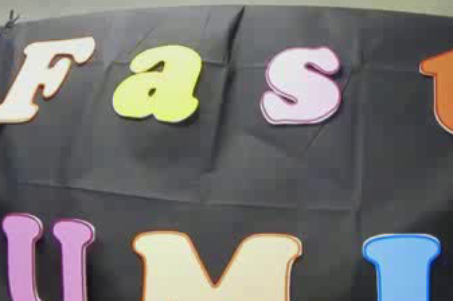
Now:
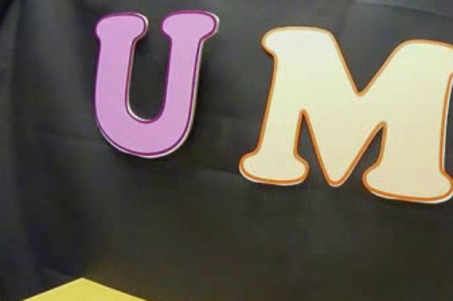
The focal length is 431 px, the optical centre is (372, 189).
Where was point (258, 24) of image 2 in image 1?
[129, 229]
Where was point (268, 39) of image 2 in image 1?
[137, 243]
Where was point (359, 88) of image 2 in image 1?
[213, 281]
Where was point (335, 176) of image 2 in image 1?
out of view
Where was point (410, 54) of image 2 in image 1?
[252, 248]
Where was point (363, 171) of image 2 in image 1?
out of view
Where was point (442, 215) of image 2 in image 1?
out of view
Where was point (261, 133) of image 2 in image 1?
out of view
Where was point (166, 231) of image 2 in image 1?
out of view
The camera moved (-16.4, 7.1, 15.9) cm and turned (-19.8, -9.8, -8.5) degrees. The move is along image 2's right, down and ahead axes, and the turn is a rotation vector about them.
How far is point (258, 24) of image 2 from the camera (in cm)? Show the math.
Same point in image 1: (129, 229)
Lens distortion: too large to triangulate
Depth: about 73.6 cm
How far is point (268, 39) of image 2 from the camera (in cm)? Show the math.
Same point in image 1: (137, 243)
Lens distortion: too large to triangulate
Depth: about 73.3 cm
